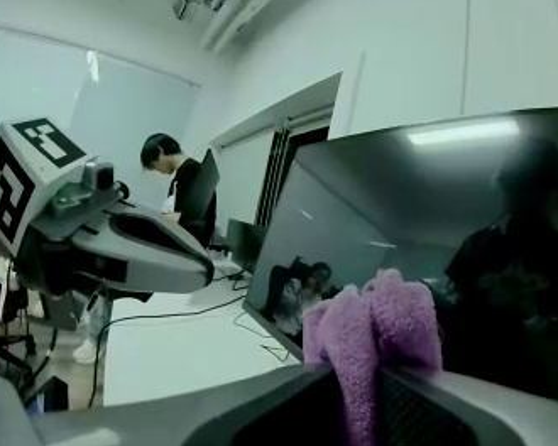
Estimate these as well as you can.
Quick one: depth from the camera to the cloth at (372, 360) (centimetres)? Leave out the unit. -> 9.0
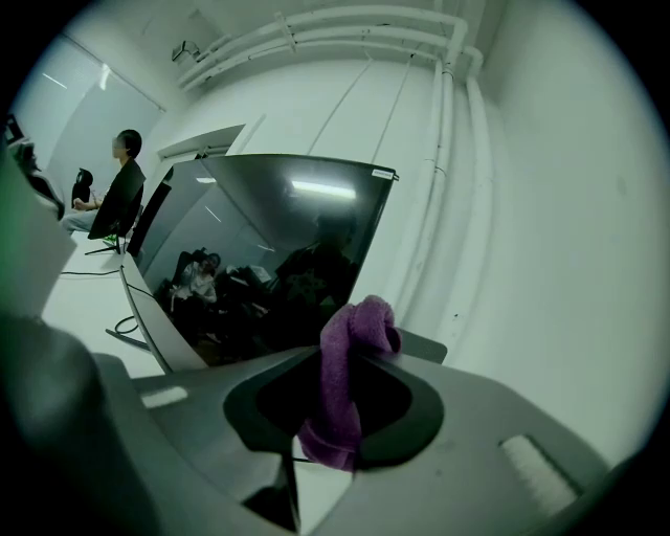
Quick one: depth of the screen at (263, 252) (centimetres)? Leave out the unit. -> 16.1
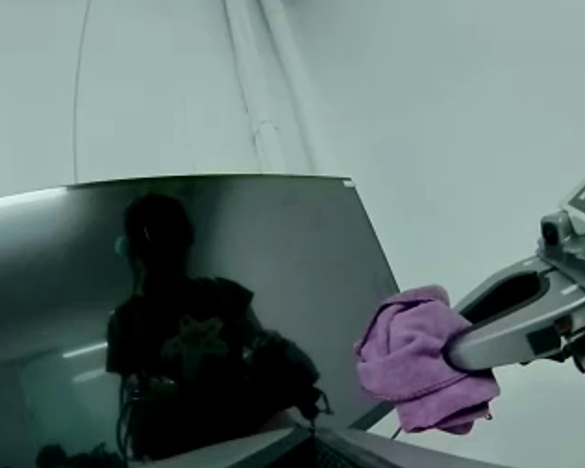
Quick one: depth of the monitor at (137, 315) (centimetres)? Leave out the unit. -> 23.9
